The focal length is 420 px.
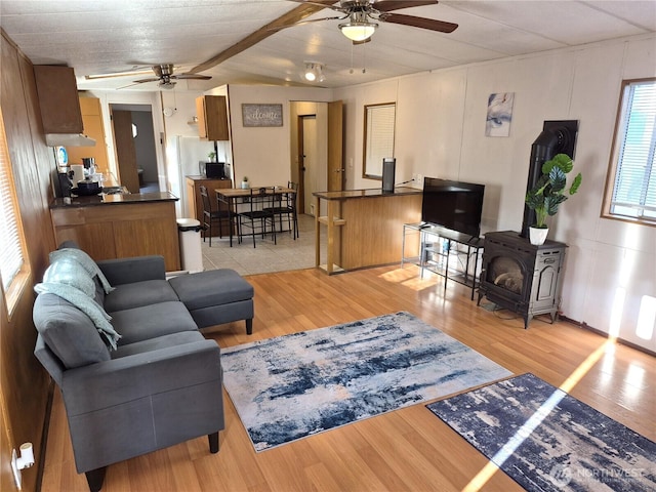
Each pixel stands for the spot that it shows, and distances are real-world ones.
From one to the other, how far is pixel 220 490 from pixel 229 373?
3.39 ft

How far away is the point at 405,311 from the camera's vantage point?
417 centimetres

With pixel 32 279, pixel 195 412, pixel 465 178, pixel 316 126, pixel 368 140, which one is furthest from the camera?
pixel 316 126

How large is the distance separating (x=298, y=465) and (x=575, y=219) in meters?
3.14

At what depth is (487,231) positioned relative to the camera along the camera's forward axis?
473 cm

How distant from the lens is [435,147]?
529 cm

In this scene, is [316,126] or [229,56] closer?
[229,56]

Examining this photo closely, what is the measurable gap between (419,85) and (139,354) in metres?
4.70

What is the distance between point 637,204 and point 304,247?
13.8 ft

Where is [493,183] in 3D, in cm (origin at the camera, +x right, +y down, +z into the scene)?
(178, -66, 454)

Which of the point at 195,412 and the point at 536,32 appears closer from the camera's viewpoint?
the point at 195,412

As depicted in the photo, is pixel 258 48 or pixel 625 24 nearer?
pixel 625 24

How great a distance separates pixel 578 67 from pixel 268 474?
390cm

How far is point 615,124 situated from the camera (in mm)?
3381

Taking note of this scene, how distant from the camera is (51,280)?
245cm

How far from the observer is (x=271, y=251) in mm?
6227

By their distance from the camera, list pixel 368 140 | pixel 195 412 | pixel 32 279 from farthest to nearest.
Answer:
pixel 368 140, pixel 32 279, pixel 195 412

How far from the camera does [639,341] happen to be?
11.2ft

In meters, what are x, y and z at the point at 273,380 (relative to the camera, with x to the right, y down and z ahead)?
(-0.38, 0.94, 2.94)

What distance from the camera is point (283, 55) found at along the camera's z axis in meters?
5.30

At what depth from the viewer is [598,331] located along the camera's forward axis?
3713mm

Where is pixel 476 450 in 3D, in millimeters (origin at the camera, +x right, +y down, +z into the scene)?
(811, 1119, 2314)

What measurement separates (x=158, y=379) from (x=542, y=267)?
3216 mm
